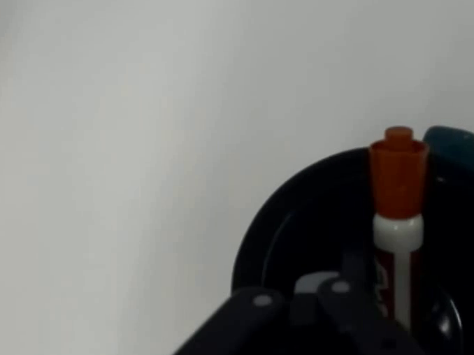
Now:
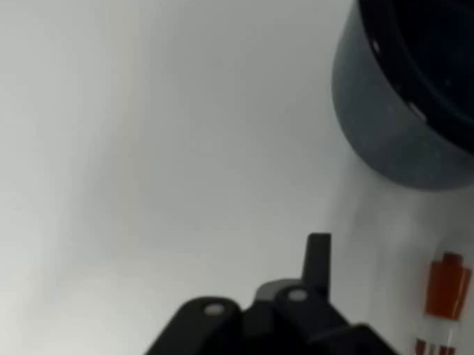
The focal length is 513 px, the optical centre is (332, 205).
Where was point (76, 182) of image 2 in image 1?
out of view
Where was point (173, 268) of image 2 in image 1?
out of view
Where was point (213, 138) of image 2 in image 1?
out of view
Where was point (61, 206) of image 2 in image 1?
out of view
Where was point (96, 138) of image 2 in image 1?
out of view
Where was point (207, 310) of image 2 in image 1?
on the gripper
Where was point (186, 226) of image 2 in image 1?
out of view
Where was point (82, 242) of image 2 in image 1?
out of view
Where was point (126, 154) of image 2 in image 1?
out of view
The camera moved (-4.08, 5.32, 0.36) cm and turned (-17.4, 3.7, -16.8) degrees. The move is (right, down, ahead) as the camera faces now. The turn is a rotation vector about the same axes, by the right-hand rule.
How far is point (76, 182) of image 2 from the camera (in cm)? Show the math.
Same point in image 1: out of view, so can't triangulate
Estimated depth ≈ 21.3 cm
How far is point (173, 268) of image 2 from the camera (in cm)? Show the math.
Same point in image 1: out of view, so can't triangulate
Estimated depth ≈ 21.6 cm
